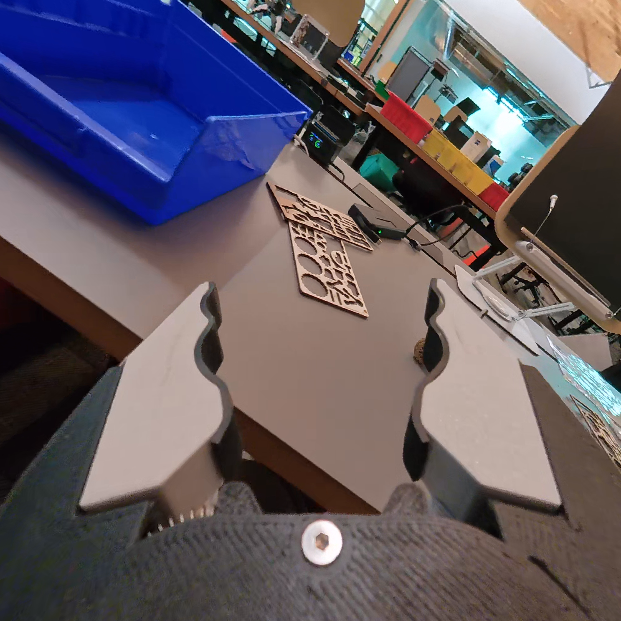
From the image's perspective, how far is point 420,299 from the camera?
0.510m

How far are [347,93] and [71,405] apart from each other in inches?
70.31

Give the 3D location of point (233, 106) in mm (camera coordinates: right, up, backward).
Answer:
(-101, 275, -466)

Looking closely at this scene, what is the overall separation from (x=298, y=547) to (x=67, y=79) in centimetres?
47.7

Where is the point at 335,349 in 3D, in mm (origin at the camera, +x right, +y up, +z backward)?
(25, -37, -309)

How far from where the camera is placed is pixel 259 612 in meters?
0.043

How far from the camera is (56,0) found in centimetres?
31.2

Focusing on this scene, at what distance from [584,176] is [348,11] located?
1.607 m

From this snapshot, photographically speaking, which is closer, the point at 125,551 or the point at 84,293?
the point at 125,551

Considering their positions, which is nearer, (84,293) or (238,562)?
(238,562)

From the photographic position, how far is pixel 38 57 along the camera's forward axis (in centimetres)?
32.6

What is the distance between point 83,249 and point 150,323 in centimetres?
6.8

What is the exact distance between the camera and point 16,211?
8.79 inches

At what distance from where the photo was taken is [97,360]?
931 millimetres

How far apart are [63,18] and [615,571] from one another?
494 mm

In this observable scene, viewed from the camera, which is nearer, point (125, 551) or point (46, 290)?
point (125, 551)

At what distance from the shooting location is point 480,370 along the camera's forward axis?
8.5 centimetres

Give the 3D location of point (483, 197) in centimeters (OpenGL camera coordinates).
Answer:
(95.4, 61.3, -179.2)

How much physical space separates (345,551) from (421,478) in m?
0.034

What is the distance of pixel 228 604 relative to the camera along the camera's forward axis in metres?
0.044

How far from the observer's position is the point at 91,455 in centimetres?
6.8
